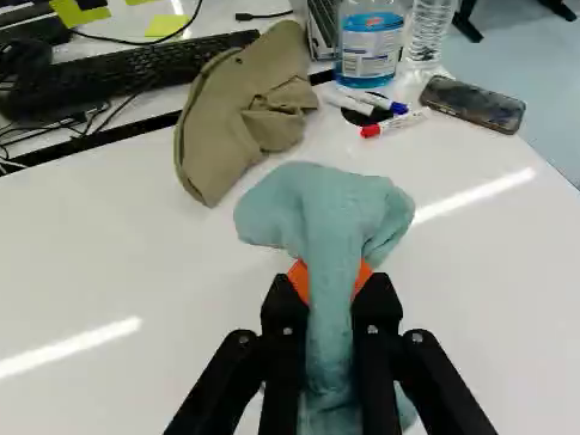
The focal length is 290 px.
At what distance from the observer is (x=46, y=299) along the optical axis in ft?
1.18

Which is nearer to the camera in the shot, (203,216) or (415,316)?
(415,316)

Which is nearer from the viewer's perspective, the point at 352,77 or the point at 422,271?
the point at 422,271

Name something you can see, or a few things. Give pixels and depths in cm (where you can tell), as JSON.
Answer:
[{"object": "phone", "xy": [472, 104], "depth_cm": 43.1}, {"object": "keyboard", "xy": [126, 74], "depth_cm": 51.9}, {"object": "spray bottle", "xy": [367, 31], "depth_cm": 41.4}, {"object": "water bottle", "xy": [434, 1]}, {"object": "tan cap", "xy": [240, 116], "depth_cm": 42.6}, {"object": "towel", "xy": [328, 212], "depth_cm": 13.1}]

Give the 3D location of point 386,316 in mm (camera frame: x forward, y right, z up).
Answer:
(117, 42, -42)

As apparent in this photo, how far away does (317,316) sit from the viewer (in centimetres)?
11.7

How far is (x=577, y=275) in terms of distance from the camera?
0.29m

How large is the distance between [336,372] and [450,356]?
233mm

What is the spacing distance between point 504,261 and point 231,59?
0.52m

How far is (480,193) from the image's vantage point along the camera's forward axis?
0.36 meters

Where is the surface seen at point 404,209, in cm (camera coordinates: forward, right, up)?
(15.0, 6.4, 0.4)

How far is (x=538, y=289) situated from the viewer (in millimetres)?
288

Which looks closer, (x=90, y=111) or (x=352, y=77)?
(x=352, y=77)

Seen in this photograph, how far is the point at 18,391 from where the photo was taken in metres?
0.31

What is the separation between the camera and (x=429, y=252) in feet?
1.07

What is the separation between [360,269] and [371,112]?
0.38 metres

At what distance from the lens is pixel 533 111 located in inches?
57.40

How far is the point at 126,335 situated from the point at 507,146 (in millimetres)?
562
